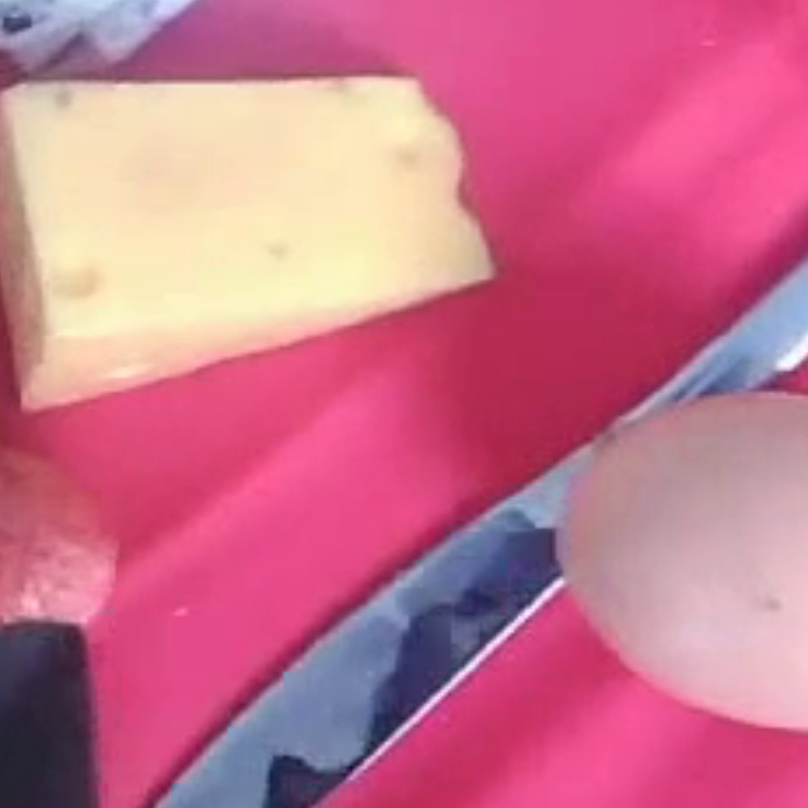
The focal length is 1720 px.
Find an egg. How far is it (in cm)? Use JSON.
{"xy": [795, 554], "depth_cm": 20.7}
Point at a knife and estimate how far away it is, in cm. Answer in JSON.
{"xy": [795, 313], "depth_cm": 24.7}
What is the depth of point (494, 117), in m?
0.257
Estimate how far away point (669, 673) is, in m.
0.213
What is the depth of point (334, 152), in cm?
24.1
